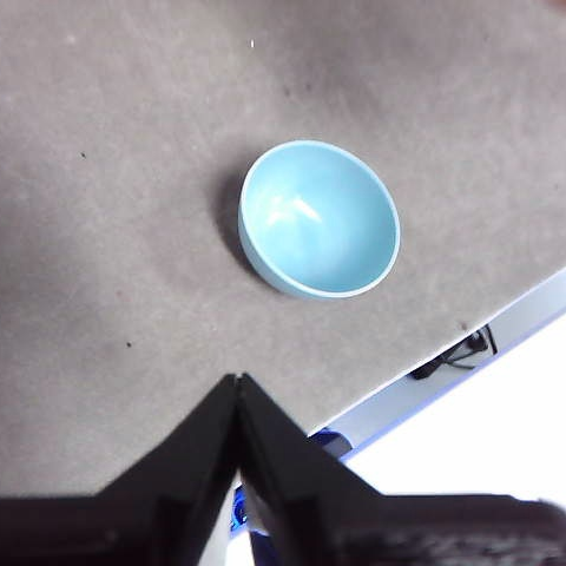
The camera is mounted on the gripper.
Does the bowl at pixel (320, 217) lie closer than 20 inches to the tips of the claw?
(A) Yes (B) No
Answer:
(A)
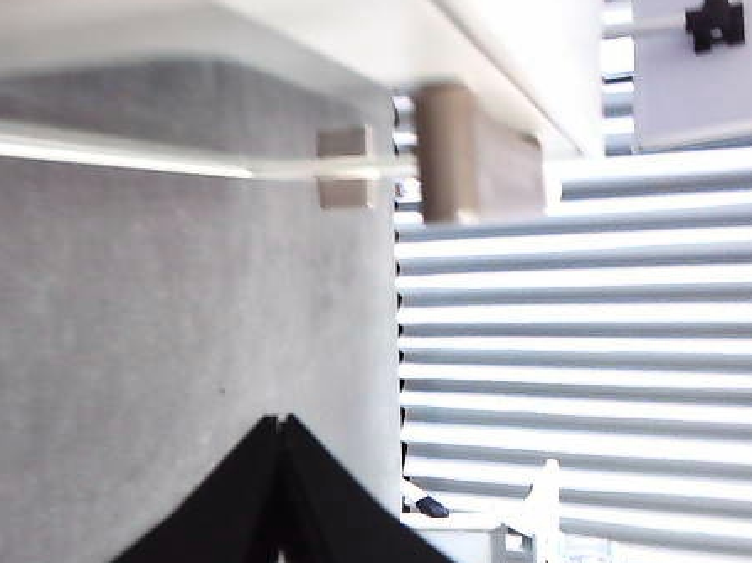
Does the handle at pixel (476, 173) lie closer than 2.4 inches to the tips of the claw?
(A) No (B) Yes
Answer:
(A)
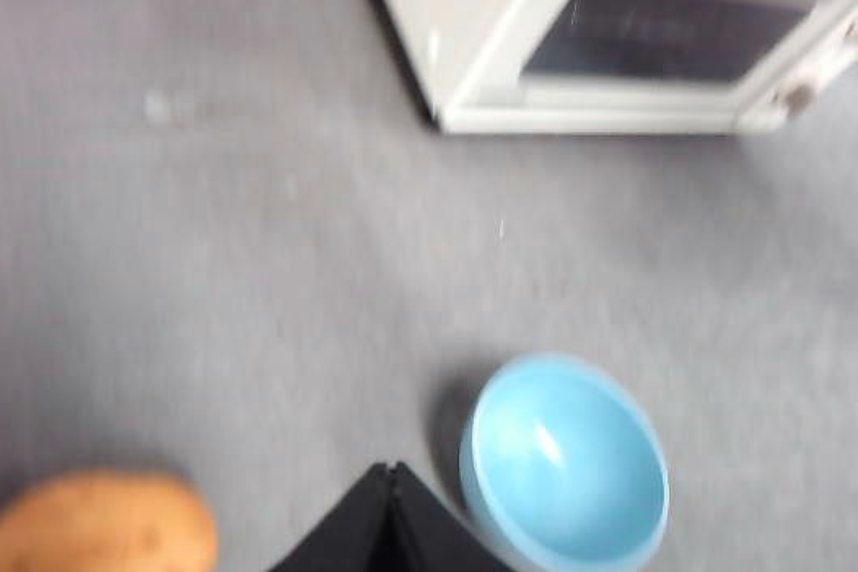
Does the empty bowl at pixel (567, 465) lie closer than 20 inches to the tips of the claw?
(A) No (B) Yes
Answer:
(B)
